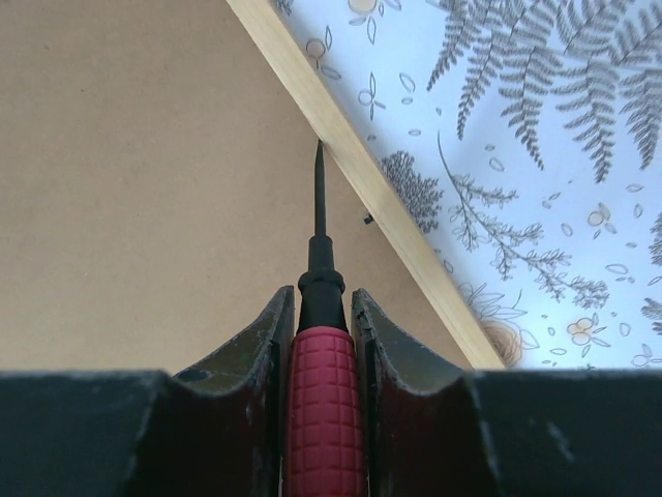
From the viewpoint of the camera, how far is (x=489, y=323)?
0.769ft

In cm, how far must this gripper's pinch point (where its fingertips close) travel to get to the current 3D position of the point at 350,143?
8.2

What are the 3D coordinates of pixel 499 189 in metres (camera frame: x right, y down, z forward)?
(0.087, -0.031, 0.206)

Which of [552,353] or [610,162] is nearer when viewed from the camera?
[610,162]

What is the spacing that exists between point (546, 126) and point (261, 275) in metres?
0.168

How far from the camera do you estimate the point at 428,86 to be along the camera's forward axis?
0.192 metres

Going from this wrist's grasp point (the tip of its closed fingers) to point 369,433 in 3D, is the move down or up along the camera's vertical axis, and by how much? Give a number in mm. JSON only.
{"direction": "down", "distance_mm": 25}

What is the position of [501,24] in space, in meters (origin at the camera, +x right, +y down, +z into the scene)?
(0.076, -0.100, 0.178)

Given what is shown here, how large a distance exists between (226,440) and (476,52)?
0.629 feet

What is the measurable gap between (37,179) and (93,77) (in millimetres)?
72

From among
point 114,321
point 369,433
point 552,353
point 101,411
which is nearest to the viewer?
point 101,411

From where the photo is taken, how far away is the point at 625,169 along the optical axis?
19.4 centimetres

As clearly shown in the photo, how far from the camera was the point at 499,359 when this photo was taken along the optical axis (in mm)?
237

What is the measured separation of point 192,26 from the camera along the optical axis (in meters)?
0.190

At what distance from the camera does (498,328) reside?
9.25 inches

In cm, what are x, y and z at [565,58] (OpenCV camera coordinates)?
(10.6, -8.6, 18.0)

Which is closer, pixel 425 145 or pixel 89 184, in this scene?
pixel 425 145

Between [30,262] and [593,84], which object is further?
[30,262]

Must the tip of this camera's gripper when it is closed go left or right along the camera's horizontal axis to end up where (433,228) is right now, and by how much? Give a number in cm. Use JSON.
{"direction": "right", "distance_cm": 5.8}

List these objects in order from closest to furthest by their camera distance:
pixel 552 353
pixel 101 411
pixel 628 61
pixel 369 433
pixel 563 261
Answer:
pixel 101 411
pixel 369 433
pixel 628 61
pixel 563 261
pixel 552 353

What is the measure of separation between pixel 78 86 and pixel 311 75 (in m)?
0.125

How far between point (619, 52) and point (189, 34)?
0.640 feet

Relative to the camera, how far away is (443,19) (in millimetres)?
180

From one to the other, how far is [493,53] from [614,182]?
88 mm

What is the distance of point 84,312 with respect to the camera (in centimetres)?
26.3

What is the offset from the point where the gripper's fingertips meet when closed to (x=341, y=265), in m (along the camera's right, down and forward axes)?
(0.009, -0.009, 0.079)

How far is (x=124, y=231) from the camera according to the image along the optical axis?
236mm
